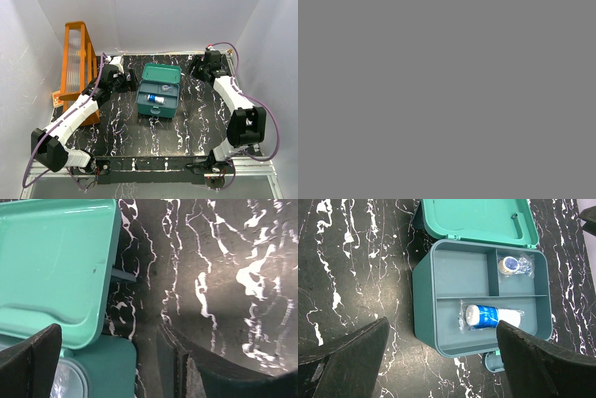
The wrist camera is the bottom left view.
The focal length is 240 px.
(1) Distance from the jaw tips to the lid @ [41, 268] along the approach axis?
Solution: About 131 mm
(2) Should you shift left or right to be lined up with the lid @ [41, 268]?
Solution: Left
